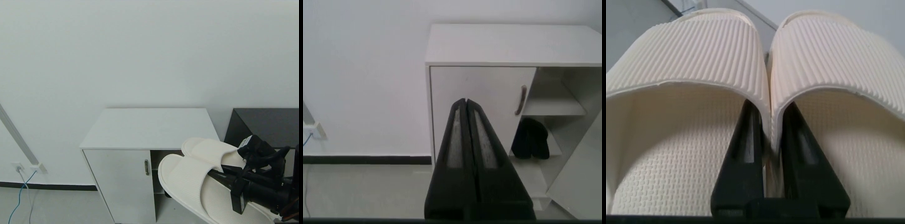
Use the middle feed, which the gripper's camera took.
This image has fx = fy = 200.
(1) Can you tell how far the dark slippers at (531, 138) is from the camera? No need to be exact. Say it as you would aloud.
Solution: Eight hundred eighty-nine millimetres
(2) Can you tell how far the shelf at (552, 106) is from the camera? No need to be exact. Say it as you would aloud.
Solution: Seven hundred twenty-one millimetres
(3) Can you tell how far the spot at (500, 120) is from the camera? No need to be exact. Say it as you would aloud.
Solution: Six hundred five millimetres
(4) Can you tell how far the spot at (581, 144) is from the camera? No need to be exact. Say it as you would aloud.
Solution: Seven hundred ten millimetres
(5) Can you tell how far the spot at (480, 73) is from the camera? No need to be exact. Say it as you would aloud.
Solution: Four hundred ninety-four millimetres
(6) Can you tell how far the spot at (343, 29) is from the camera? No need to be exact. Say it as you would aloud.
Solution: Seven hundred eleven millimetres
(7) what depth is the spot at (362, 203) at
No need to be exact. Say it as you would aloud.
Solution: One thousand fifty-two millimetres
(8) Report the depth value at the spot at (586, 83). No need to be exact. Say it as you would aloud.
Solution: Seven hundred nine millimetres
